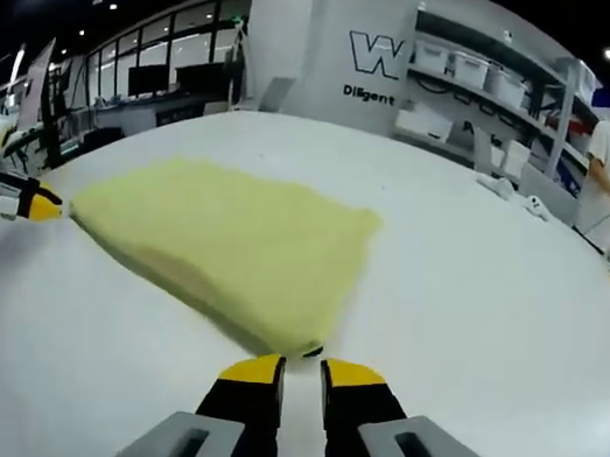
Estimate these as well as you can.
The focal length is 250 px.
Q: If you stretched a string from the spot at (292,98) straight to the spot at (132,125), how long would it be?
a) 1.68 m b) 0.45 m c) 0.87 m d) 3.25 m
A: a) 1.68 m
Q: If you stretched a string from the spot at (103,245) straight to the spot at (401,161), how long would it be?
a) 0.22 m b) 0.64 m c) 0.37 m
A: b) 0.64 m
Q: If you stretched a string from the spot at (270,71) straight to the spot at (364,44), how long would it be?
a) 1.00 m b) 0.47 m
A: a) 1.00 m
Q: Find the distance between the spot at (270,71) and the camera.
a) 3.31 m b) 5.12 m c) 1.38 m d) 2.13 m
A: d) 2.13 m
